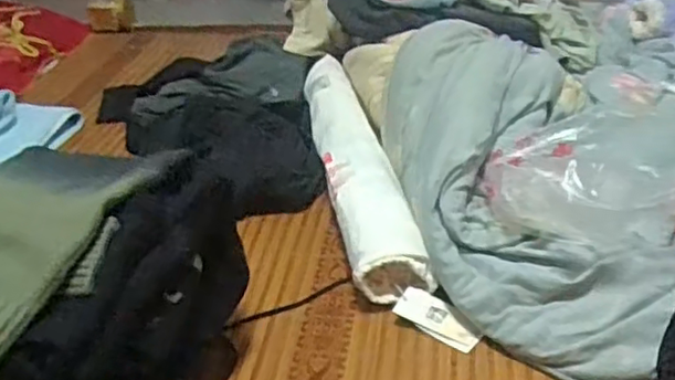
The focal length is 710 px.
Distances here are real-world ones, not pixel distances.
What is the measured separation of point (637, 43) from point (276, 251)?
87.5cm

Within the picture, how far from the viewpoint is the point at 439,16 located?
130.2 cm

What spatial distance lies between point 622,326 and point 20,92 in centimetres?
130.5

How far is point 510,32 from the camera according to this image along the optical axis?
4.287ft

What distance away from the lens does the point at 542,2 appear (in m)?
1.380

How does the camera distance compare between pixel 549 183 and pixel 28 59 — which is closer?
pixel 549 183

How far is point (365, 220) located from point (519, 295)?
24.3 cm

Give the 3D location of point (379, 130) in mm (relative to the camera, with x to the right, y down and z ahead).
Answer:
(73, -97, 1194)

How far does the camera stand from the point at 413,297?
2.878 feet

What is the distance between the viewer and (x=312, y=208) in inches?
43.89

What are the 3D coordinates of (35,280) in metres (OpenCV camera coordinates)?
(-0.245, 0.075, 0.593)

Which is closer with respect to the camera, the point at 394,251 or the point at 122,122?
the point at 394,251

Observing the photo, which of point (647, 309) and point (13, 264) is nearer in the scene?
point (13, 264)

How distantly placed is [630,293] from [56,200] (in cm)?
59.1

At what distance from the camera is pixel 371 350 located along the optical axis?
82.8cm

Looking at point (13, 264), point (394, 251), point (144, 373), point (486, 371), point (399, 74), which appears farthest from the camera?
point (399, 74)

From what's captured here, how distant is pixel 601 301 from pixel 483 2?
0.711 meters

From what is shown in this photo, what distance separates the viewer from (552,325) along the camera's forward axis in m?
0.770

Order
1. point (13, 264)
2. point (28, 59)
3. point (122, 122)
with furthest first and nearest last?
point (28, 59) > point (122, 122) > point (13, 264)

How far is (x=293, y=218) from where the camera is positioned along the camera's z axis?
109.0 centimetres

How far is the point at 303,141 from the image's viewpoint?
3.855ft

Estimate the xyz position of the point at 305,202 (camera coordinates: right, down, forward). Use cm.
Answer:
(-4.8, 2.2, 112.5)

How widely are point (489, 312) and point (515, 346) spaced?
4.9 cm
